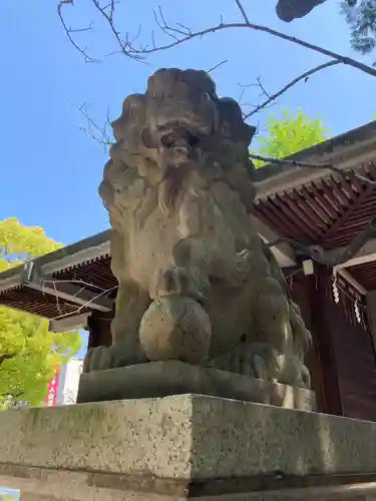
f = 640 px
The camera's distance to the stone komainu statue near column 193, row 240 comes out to 1.88 m.
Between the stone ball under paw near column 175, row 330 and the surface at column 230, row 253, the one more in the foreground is the stone ball under paw near column 175, row 330.
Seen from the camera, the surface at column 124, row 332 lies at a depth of 1.91 m.
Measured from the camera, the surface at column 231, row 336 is 1.88 m away.
